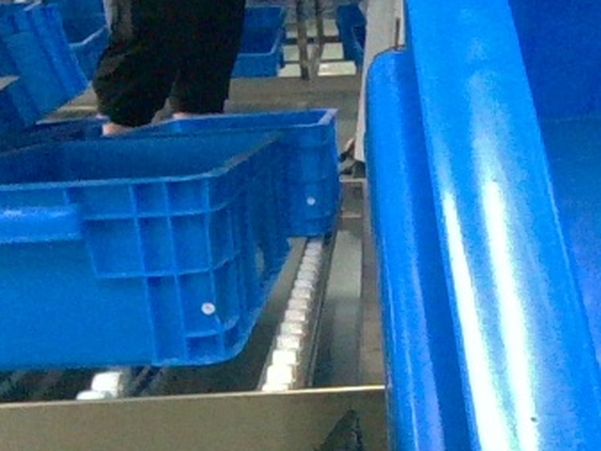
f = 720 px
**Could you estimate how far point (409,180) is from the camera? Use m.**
0.104 m

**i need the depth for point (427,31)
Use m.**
0.106 m

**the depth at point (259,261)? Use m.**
0.788 m

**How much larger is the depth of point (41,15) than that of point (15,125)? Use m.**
0.183 m

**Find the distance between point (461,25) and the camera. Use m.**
0.106 m

